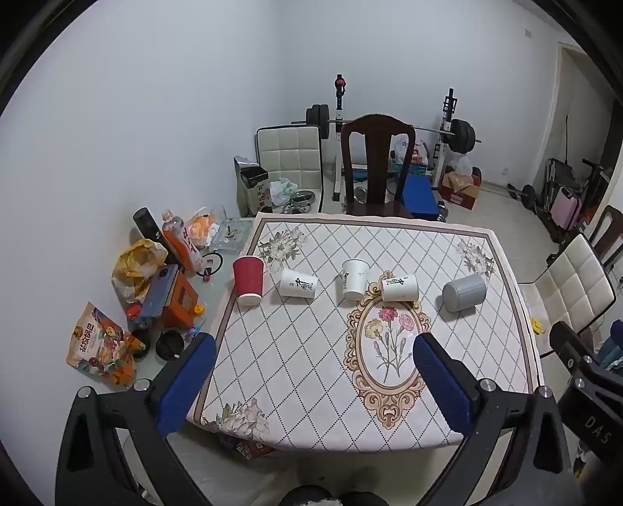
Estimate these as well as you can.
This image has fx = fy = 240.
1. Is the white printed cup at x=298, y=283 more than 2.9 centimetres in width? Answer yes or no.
yes
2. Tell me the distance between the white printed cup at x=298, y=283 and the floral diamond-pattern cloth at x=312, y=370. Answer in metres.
0.210 metres
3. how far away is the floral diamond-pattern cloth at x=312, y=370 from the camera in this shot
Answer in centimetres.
49.1 centimetres
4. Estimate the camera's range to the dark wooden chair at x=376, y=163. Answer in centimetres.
123.9 centimetres
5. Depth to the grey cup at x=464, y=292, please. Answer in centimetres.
50.1 centimetres
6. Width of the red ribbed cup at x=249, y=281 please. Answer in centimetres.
7.4 centimetres
